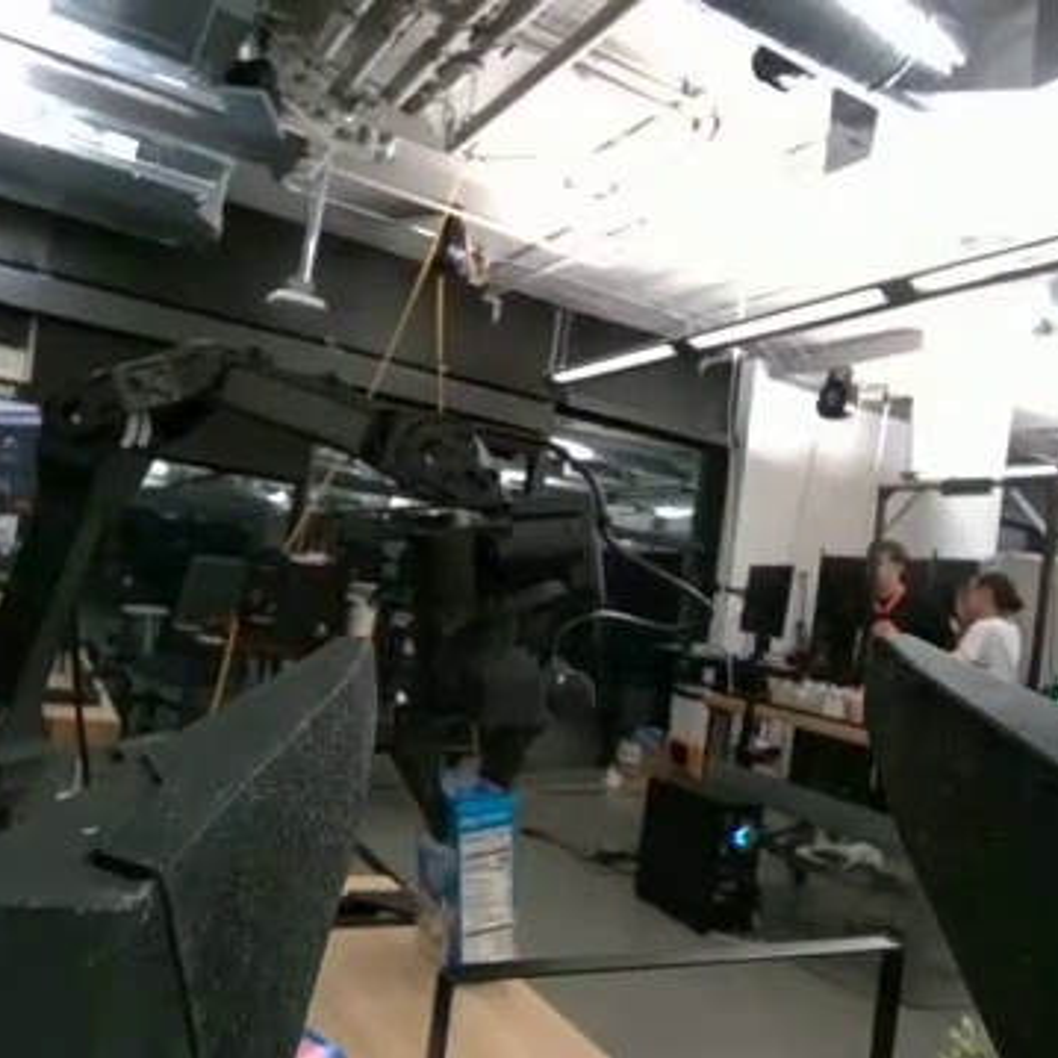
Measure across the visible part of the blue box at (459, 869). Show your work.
True span ~ 6.7 cm
Endpoints: (417, 869), (514, 869)
Span in pixels = 514 - 417 = 97 px
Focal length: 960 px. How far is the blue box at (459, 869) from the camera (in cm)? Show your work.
Depth = focal length * true span / span in pixels = 960 * 6.7 / 97 = 66.3 cm
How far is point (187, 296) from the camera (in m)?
4.64
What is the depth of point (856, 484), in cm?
508.4
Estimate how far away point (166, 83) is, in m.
3.50
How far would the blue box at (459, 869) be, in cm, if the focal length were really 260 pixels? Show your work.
Depth = focal length * true span / span in pixels = 260 * 6.7 / 97 = 18.0 cm
